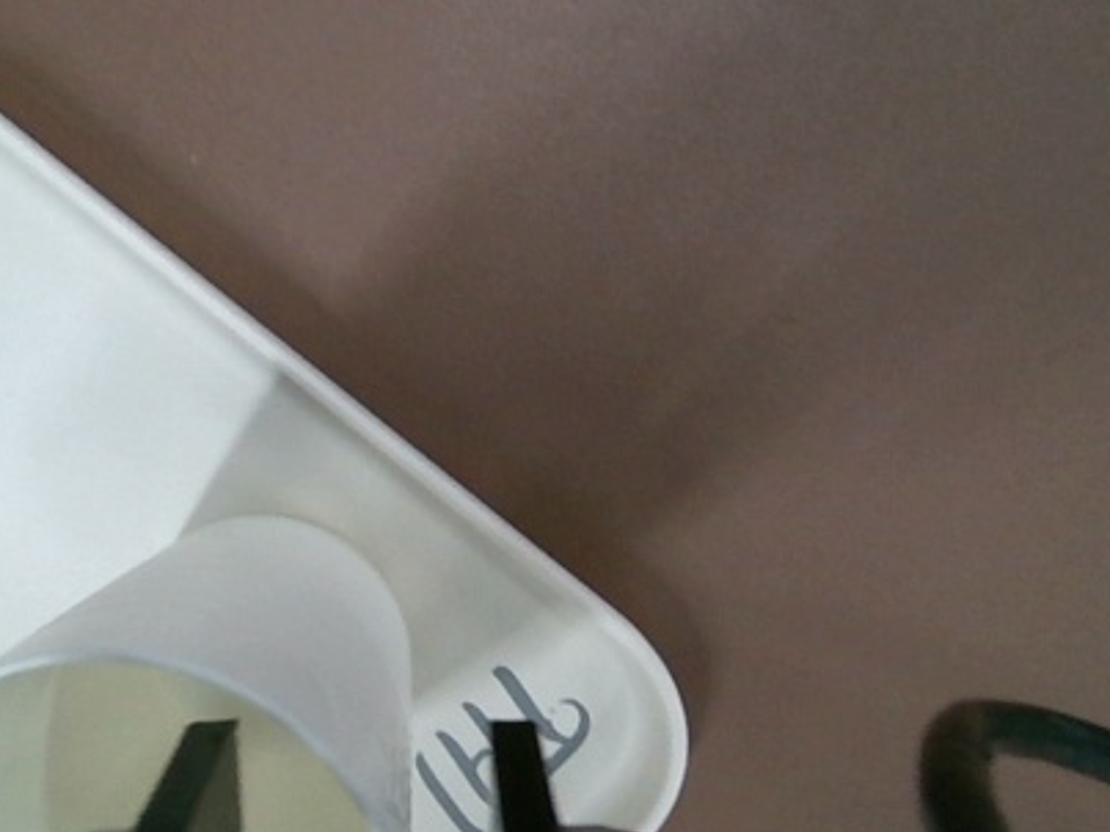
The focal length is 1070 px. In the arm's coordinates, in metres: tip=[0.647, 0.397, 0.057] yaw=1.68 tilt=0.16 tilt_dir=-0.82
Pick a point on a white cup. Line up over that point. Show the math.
White cup: pixel (254, 624)
Going straight down, the gripper lands at: (392, 674)
Gap right in the picture ~ -0.015 m
Gap up in the picture ~ 0.025 m
Picture right, in the arm's axes = (cos(yaw), sin(yaw)) = (cos(1.68), sin(1.68)) = (-0.109, 0.994)
Picture up, in the arm's axes = (-sin(yaw), cos(yaw)) = (-0.994, -0.109)
Move = gap right * picture right + gap up * picture up = -0.015 * (-0.109, 0.994) + 0.025 * (-0.994, -0.109) = (-0.023, -0.018) m
Target = tip + move = (0.647, 0.397) + (-0.023, -0.018) = (0.624, 0.379) m
Length of the move = sqrt((-0.023)**2 + (-0.018)**2) = 0.029 m
Lined up already (within 0.02 m)? 0.029 >= 0.02, so no
